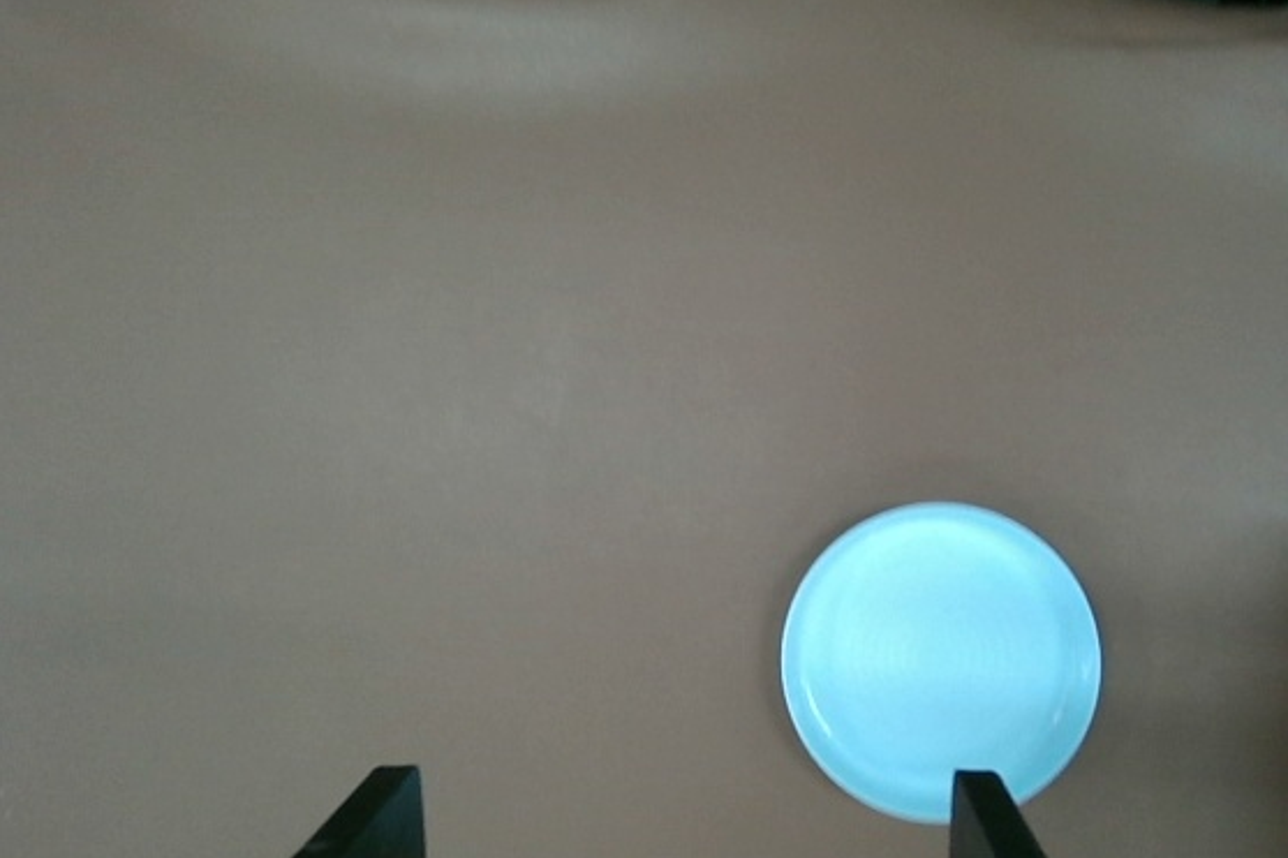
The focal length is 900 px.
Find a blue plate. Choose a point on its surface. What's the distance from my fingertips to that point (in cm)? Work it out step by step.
Where the fingertips would meet: at (686, 820), depth: about 16.4 cm
Blue plate: at (939, 657), depth: about 54.2 cm
Ahead = object depth - fingertip depth = 54.2 - 16.4 = 37.8 cm
Right of the fingertips: about 13.0 cm
Down from the fingertips: about 4.4 cm
Distance = sqrt(ahead^2 + right^2 + down^2) = sqrt(37.8^2 + 13.0^2 + 4.4^2) = 40.2 cm
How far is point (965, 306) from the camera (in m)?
0.551
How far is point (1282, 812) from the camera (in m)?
0.530
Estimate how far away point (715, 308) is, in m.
0.562
